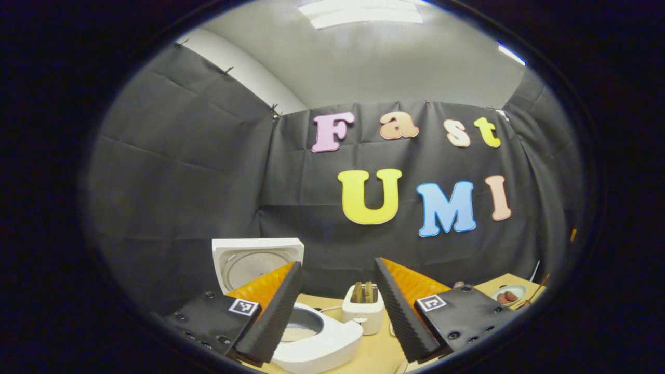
(1) what is distance of point <370, 198> to the camera
Solution: It's about 83.7 centimeters away.
(2) I'd like the distance from the camera to point <234, 104>.
Solution: Around 78.4 centimeters.
(3) Is it the case that point <233, 214> is closer to the camera than point <372, 304>?
Solution: No.
(4) camera to point <330, 71> distance pls
Solution: 206.9 centimeters.
(5) What is the direct line distance between point <328, 134> and point <372, 304>?
Solution: Straight line: 104.7 centimeters.
(6) Quick one: depth of point <328, 134>?
Solution: I'd estimate 102.9 centimeters.
